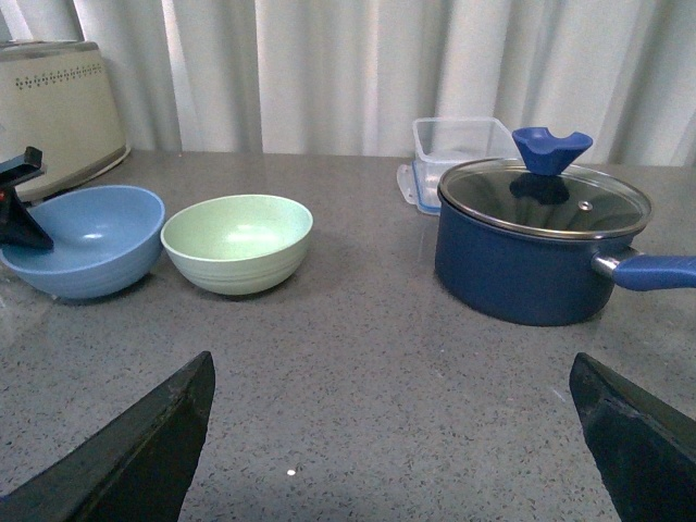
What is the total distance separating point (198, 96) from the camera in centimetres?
71.5

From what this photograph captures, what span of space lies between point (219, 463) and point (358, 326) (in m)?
0.148

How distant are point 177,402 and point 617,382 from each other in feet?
0.281

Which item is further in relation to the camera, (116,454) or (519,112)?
(519,112)

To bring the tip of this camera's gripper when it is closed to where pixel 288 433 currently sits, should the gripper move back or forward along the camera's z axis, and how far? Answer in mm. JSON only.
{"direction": "forward", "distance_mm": 164}

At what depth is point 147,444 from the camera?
0.235ft

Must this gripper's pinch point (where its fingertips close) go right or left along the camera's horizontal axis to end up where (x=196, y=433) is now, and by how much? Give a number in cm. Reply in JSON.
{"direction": "left", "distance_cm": 3.9}

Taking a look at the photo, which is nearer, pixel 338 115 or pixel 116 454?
pixel 116 454

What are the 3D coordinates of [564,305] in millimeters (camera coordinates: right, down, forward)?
(170, 31, 338)

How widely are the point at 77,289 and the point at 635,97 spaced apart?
2.757ft

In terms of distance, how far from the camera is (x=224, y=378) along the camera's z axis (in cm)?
30.3

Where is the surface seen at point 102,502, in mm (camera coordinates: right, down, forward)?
(-35, 34, 62)

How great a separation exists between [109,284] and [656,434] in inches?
15.25

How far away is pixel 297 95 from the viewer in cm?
71.9

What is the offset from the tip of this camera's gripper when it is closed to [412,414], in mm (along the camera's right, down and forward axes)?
(33, 73, 176)

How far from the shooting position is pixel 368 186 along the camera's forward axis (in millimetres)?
626

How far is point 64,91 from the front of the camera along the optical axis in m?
0.579

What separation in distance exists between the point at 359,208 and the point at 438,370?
29.5 centimetres

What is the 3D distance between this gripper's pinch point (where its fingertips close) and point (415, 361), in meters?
0.226

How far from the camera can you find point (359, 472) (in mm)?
242

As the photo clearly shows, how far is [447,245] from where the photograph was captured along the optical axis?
381 mm

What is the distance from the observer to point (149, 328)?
0.350 metres

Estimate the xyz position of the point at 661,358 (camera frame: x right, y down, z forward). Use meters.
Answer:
(0.235, 0.069, 0.321)

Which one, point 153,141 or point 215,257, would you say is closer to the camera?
point 215,257

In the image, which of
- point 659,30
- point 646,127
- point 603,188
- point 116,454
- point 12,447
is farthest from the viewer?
point 646,127

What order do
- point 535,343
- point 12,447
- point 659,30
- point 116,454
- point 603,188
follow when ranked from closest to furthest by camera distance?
1. point 116,454
2. point 12,447
3. point 535,343
4. point 603,188
5. point 659,30

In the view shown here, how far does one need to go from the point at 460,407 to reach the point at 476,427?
0.058 feet
